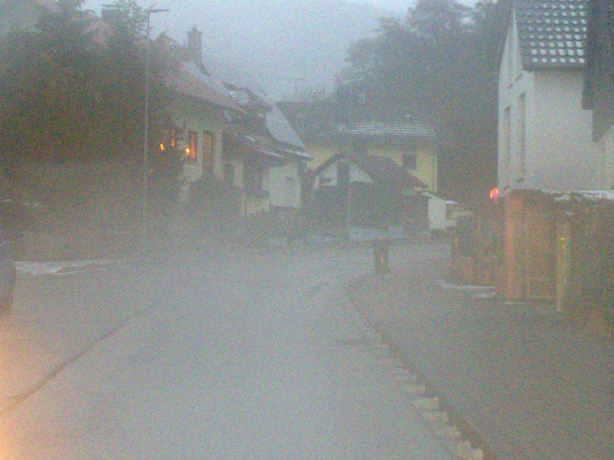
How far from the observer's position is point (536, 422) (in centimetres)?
1180

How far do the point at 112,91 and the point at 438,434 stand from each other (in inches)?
2048

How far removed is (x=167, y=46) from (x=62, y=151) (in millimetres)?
14972

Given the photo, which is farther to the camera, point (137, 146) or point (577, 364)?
point (137, 146)

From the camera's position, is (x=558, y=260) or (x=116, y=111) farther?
(x=116, y=111)

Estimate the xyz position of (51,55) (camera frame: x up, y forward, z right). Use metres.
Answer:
(4.94, 53.98, -7.24)

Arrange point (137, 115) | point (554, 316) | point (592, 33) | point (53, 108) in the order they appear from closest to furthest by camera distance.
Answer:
1. point (554, 316)
2. point (592, 33)
3. point (53, 108)
4. point (137, 115)

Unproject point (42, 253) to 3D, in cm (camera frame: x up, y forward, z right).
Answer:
(-58, 4670, -650)

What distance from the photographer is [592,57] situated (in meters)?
47.9

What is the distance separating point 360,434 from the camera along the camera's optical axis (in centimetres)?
1238

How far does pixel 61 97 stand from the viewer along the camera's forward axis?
171ft

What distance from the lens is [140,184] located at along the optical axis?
63.9m

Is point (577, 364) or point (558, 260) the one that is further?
point (558, 260)

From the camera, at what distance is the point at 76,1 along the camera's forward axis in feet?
208

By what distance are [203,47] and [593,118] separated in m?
22.1

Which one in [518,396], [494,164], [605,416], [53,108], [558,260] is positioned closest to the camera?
[605,416]

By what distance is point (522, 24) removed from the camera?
54.5 metres

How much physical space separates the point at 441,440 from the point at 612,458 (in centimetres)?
160

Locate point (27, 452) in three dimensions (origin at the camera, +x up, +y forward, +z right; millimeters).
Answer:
(-1283, 11060, -1623)

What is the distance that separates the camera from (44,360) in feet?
56.7

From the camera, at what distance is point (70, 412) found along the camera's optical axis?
43.5 ft

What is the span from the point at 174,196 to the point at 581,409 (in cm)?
5236

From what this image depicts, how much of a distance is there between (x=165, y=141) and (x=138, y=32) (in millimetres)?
4502
